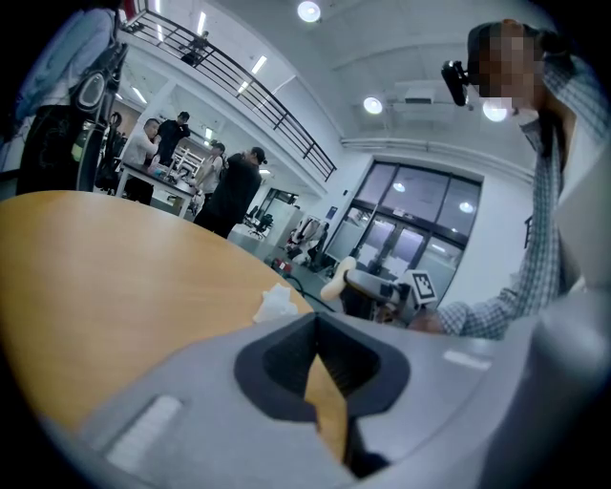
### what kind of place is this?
it's a big indoor workspace with a high ceiling, a railed upper level and several people around.

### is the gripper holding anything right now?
no, there's nothing held between its black fingers.

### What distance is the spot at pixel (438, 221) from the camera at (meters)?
2.64 meters

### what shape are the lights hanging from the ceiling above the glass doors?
round

